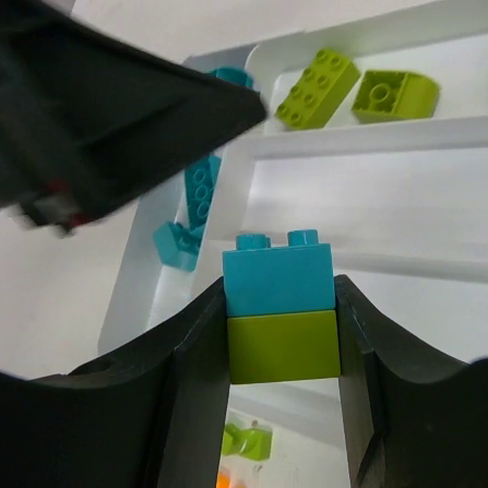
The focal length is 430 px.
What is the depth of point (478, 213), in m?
0.245
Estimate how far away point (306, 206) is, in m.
0.311
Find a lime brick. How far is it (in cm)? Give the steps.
Pixel: (312, 100)
Edge pixels: (292, 128), (345, 55)
Size in the image = √((345 - 292)² + (128 - 55)²) = 90 px
Physical size ≈ 6.3 cm
Distance = focal length · physical size / size in the image = 430 · 6.3 / 90 = 30.1 cm
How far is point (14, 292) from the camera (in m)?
0.514
